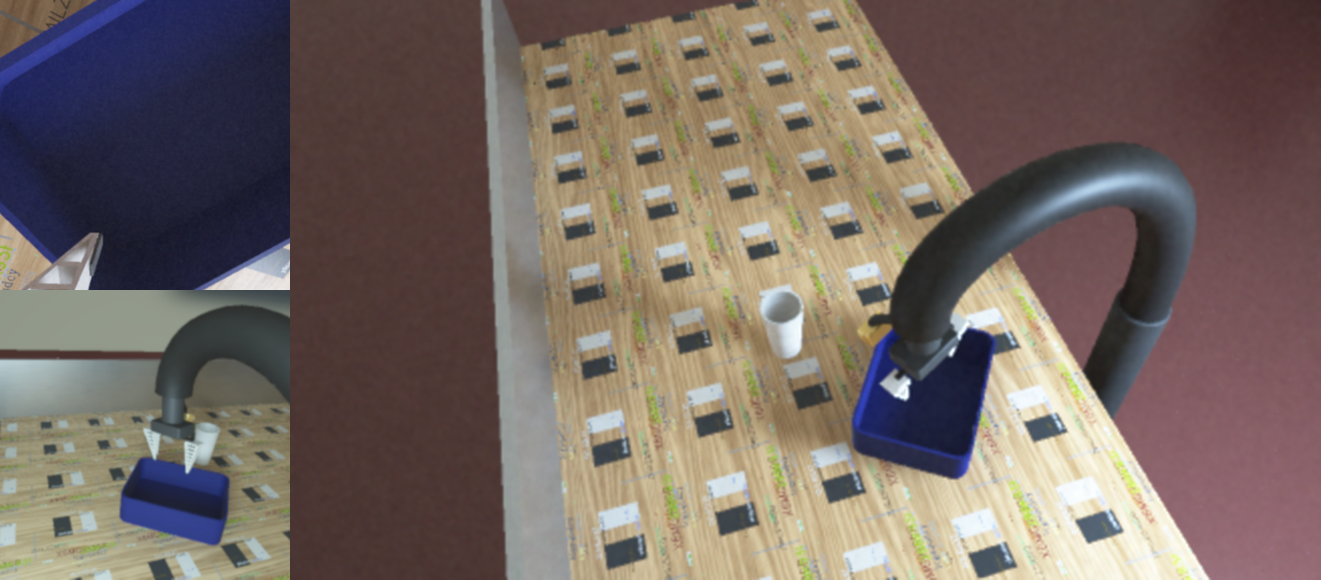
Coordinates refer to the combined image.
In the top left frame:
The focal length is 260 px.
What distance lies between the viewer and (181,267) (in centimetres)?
19.0

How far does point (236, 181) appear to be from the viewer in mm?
220

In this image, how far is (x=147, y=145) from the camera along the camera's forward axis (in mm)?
198

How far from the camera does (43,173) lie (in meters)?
0.184

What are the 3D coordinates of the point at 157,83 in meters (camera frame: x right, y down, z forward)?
(0.009, -0.044, 0.182)

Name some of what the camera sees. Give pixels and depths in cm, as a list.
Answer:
- bin (202, 106): 19.2 cm

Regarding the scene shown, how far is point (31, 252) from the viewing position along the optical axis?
22.6 centimetres

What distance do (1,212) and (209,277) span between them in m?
0.134

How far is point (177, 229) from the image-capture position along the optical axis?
22.5 cm

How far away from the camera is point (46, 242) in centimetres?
14.7

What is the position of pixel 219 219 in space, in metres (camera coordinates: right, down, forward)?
(0.062, 0.061, 0.209)

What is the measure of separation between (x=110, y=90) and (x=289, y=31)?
13.6 centimetres

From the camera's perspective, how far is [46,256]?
0.147m
